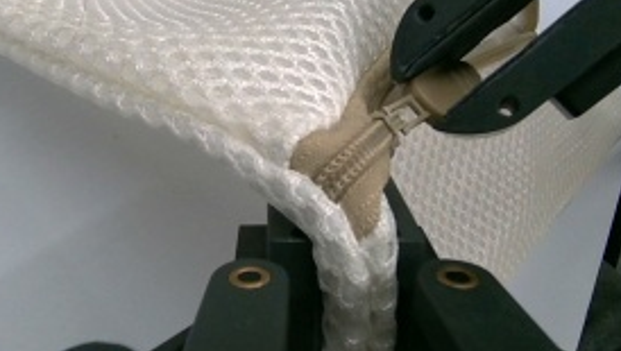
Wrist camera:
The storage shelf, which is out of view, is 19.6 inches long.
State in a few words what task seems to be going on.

Operating a zipper on mesh fabric

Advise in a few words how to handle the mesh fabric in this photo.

Hold gently, avoid snagging the mesh

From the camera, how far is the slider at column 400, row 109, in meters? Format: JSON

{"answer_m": 0.085}

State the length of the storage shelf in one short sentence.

The storage shelf is 19.6 inches long.

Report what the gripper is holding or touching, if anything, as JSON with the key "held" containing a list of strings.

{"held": ["white mesh fabric"]}

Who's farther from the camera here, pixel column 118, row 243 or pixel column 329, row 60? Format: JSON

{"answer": "pixel column 118, row 243"}

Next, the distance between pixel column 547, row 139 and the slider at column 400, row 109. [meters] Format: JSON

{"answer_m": 0.139}

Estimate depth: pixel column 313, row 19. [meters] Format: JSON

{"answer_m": 0.098}

